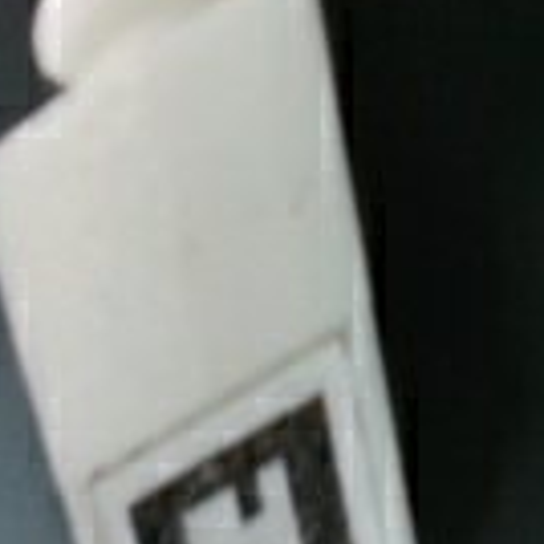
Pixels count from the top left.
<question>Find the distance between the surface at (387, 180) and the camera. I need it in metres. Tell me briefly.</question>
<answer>Estimated at 0.086 meters.</answer>
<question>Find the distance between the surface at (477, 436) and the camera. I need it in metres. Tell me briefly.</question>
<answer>Estimated at 0.092 meters.</answer>
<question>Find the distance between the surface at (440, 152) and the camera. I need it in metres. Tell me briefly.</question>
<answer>Estimated at 0.086 meters.</answer>
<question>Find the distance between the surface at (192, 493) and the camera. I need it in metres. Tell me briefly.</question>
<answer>Estimated at 0.061 meters.</answer>
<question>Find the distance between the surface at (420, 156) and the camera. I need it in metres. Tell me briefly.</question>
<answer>Estimated at 0.086 meters.</answer>
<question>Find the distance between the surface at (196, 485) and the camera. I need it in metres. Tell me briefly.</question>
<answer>Estimated at 0.061 meters.</answer>
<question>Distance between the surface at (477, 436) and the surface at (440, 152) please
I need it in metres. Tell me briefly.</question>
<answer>That's roughly 0.024 meters.</answer>
